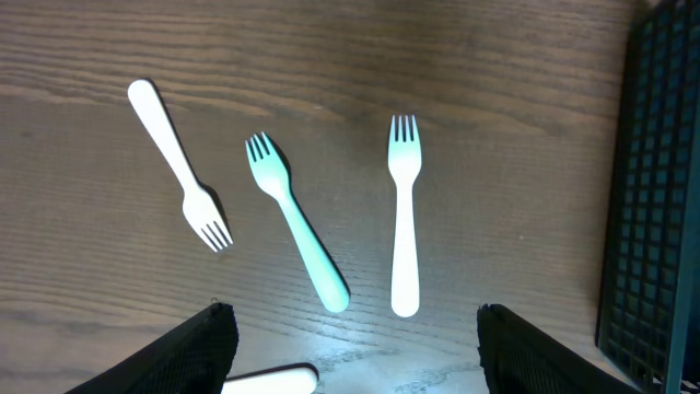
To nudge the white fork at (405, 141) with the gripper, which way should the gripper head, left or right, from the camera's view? right
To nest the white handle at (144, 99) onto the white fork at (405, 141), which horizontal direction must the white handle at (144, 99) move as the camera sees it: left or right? right
